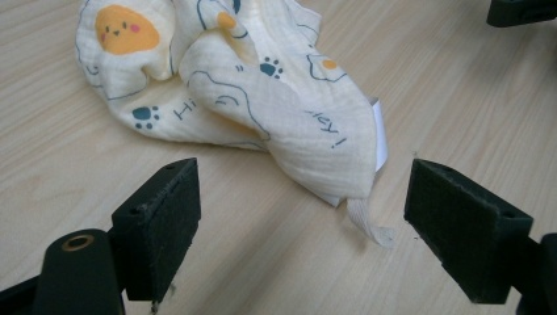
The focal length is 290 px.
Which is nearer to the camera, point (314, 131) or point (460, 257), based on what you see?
point (460, 257)

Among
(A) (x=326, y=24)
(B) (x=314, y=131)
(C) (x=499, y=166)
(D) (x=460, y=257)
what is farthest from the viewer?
(A) (x=326, y=24)

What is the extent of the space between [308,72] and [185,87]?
0.076 meters

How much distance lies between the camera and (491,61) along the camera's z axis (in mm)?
248

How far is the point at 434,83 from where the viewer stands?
0.225 m

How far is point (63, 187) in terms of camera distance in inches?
5.71

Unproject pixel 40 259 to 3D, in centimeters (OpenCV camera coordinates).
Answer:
(-11.0, 4.7, 13.0)

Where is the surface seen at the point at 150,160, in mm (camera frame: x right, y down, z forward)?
(-72, 2, 159)

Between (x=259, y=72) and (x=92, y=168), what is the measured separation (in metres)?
0.103

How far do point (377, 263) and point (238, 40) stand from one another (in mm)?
142

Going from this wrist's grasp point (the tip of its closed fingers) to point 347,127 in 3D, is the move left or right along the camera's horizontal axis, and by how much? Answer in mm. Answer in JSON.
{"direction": "right", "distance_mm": 27}

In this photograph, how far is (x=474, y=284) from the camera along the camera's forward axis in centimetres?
7.1

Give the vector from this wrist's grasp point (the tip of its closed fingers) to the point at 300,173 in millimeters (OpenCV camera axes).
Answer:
(2, 1, 39)

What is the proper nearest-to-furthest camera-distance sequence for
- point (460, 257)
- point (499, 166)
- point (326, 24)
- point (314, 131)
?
point (460, 257) < point (314, 131) < point (499, 166) < point (326, 24)

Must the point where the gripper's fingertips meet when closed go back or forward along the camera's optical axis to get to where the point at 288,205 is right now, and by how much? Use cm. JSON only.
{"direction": "forward", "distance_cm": 4.9}

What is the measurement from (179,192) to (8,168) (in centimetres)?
12.5

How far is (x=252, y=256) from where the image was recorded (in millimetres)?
147

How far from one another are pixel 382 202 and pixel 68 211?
171 mm

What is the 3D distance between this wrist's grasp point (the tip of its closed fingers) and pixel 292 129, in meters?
0.033

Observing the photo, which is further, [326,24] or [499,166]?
[326,24]

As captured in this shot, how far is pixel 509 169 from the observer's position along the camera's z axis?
20.1 centimetres

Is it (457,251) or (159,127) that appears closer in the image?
(457,251)

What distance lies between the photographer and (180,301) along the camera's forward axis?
134 mm

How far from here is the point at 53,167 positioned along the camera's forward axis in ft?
0.485

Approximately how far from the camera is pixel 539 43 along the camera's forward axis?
269 millimetres

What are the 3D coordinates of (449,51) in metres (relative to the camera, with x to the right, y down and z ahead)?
(0.147, -0.091, 0.244)

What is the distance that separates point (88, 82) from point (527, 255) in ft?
0.644
